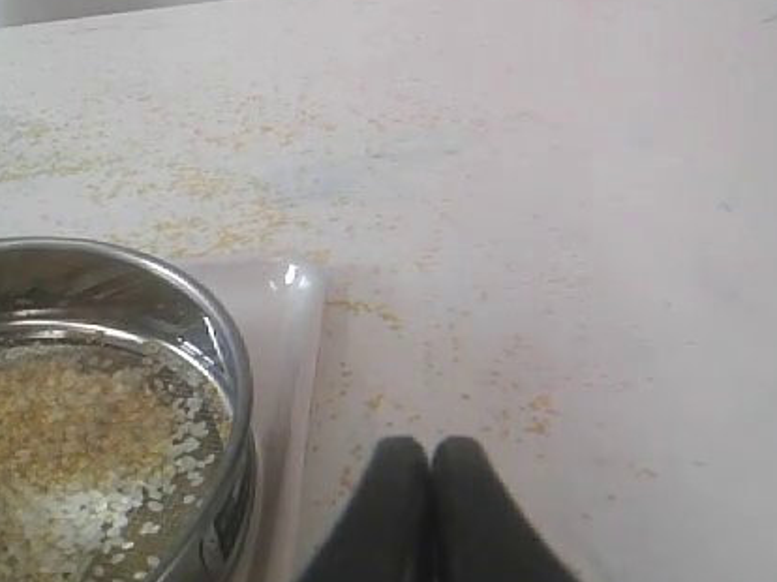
Relative to the gripper, the tray seen at x=291, y=361 is on the left.
Lining my fingers up with the sieve seen at x=216, y=361 takes a sideways move of 6.9 centimeters left.
Measured from the camera, the tray seen at x=291, y=361 is 36.6 centimeters away.
